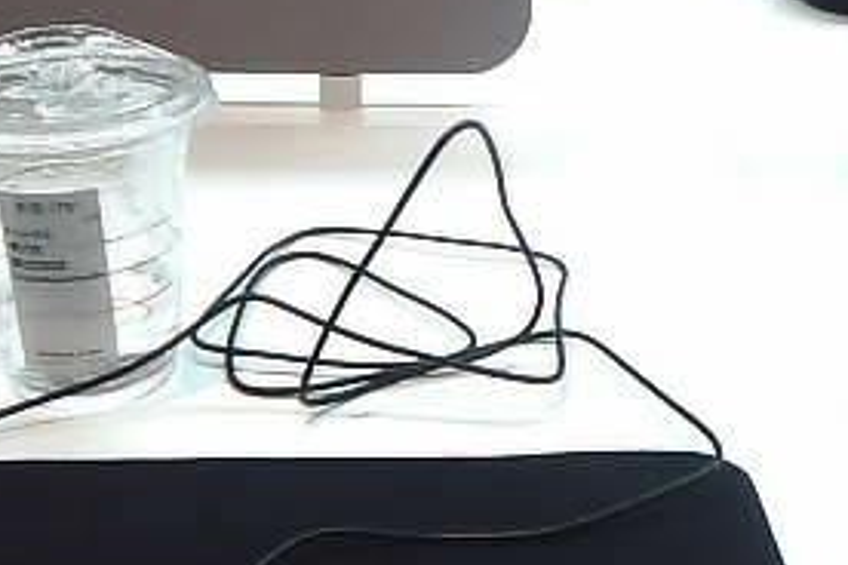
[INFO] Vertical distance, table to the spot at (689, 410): 0 mm.
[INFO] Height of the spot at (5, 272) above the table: 52 mm.
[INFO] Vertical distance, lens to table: 260 mm.
